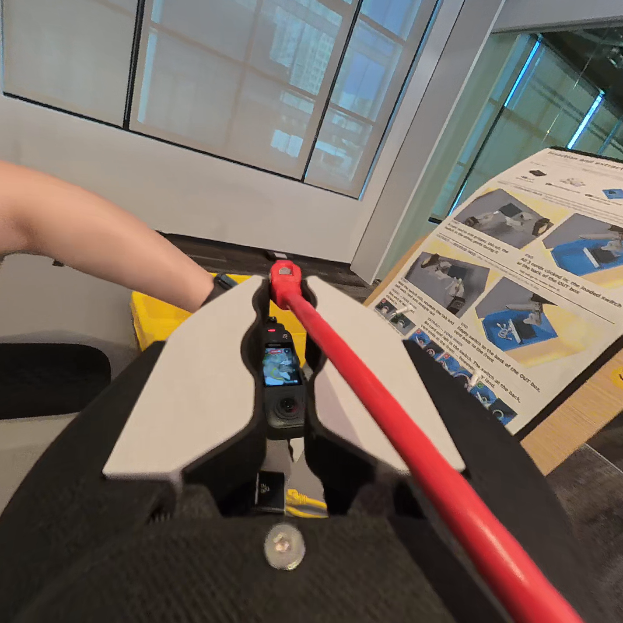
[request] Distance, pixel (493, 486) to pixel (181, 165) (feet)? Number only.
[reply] 10.2
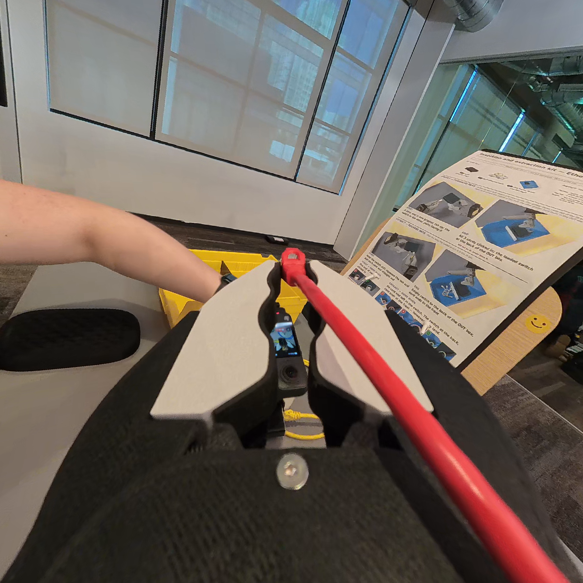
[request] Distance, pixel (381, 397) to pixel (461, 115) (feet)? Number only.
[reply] 16.9
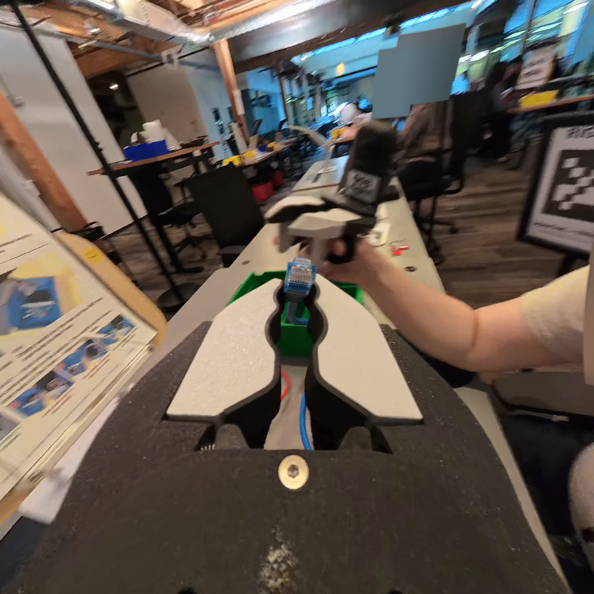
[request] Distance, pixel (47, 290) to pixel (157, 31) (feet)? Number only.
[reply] 18.7
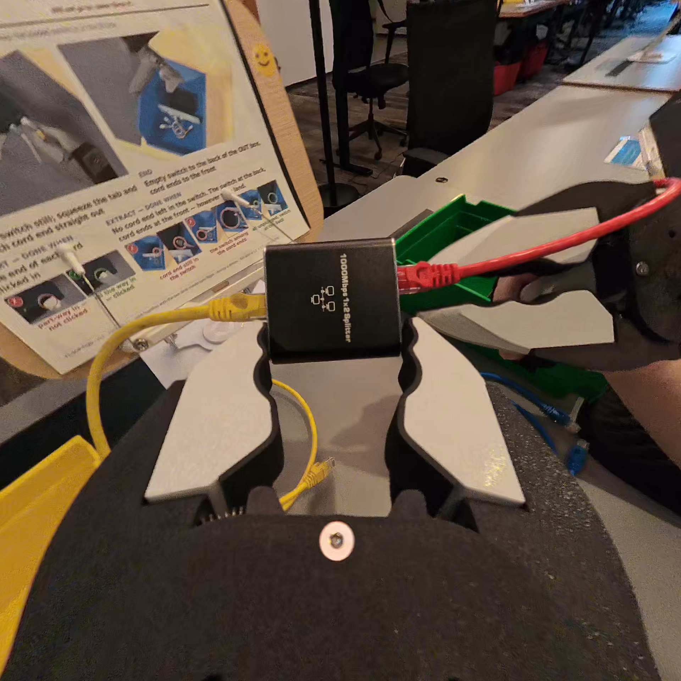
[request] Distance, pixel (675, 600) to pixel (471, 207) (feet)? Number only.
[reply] 1.7
